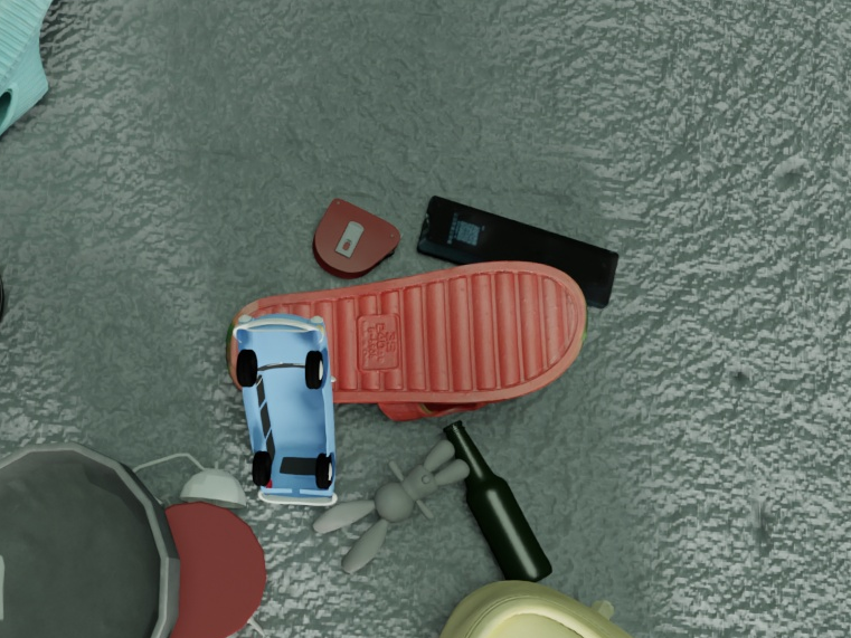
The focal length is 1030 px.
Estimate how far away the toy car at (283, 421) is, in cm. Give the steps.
Edge pixels: (278, 313), (294, 504)
Real size across the view ~ 12.5 cm
Size in the image = sqrt((294 - 278)**2 + (504 - 313)**2) = 192 px
Depth = focal length * real size / size in the image = 1030 * 12.5 / 192 = 67.1 cm
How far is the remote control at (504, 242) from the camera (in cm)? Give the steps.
Edge pixels: (423, 222), (614, 282)
Real size across the view ~ 14.9 cm
Size in the image = sqrt((614 - 423)**2 + (282 - 222)**2) = 200 px
Depth = focal length * real size / size in the image = 1030 * 14.9 / 200 = 76.7 cm
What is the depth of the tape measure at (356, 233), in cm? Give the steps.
Edge pixels: (320, 219), (391, 255)
Real size across the view ~ 5.9 cm
Size in the image = sqrt((391 - 320)**2 + (255 - 219)**2) = 80 px
Depth = focal length * real size / size in the image = 1030 * 5.9 / 80 = 76.0 cm
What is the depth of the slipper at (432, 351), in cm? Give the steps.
Edge pixels: (235, 322), (558, 269)
Real size across the view ~ 23.0 cm
Size in the image = sqrt((558 - 235)**2 + (322 - 269)**2) = 327 px
Depth = focal length * real size / size in the image = 1030 * 23.0 / 327 = 72.4 cm
